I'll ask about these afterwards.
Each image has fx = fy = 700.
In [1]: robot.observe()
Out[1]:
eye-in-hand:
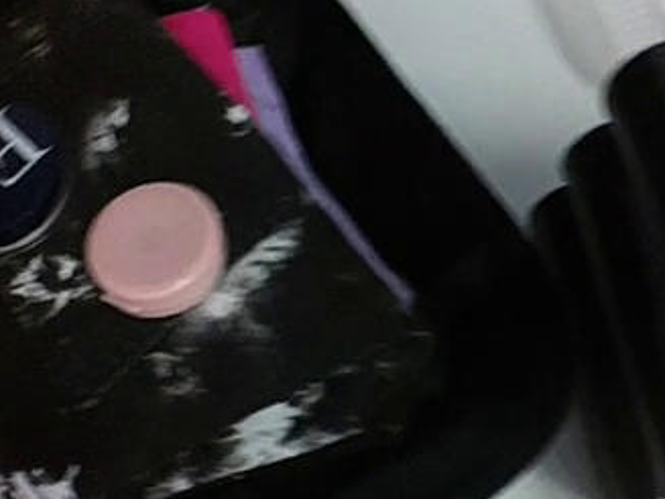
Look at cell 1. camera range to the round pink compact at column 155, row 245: 0.26 metres
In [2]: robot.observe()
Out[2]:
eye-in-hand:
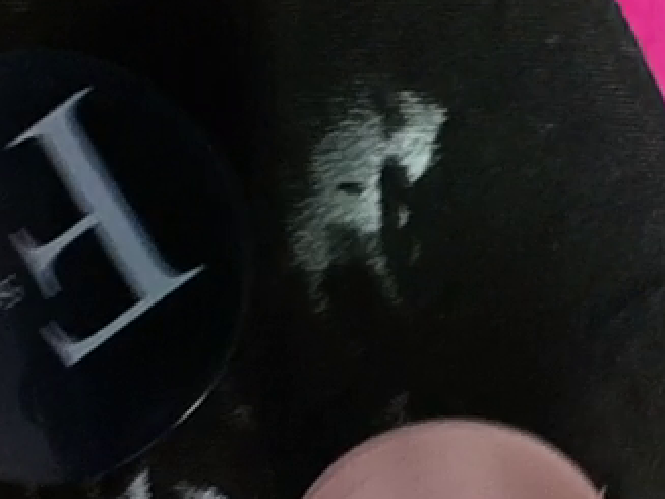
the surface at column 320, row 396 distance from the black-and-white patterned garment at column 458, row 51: 0.06 metres
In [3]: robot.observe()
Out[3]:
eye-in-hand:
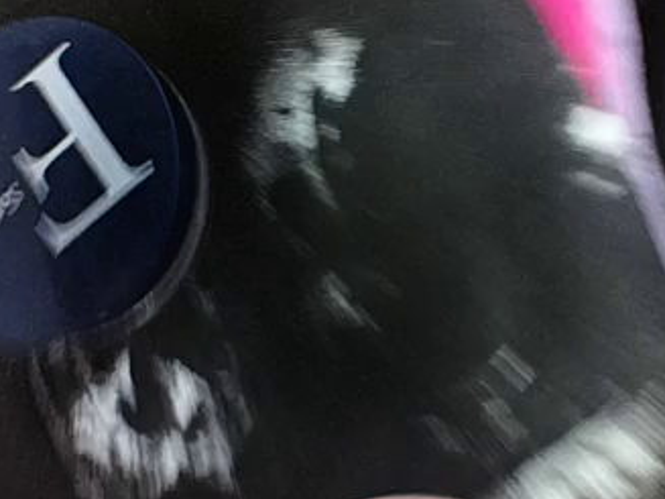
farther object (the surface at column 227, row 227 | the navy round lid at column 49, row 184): The surface at column 227, row 227
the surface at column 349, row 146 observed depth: 0.14 metres
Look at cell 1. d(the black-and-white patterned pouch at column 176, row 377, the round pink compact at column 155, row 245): 0.05 metres
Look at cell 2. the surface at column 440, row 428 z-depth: 0.10 metres
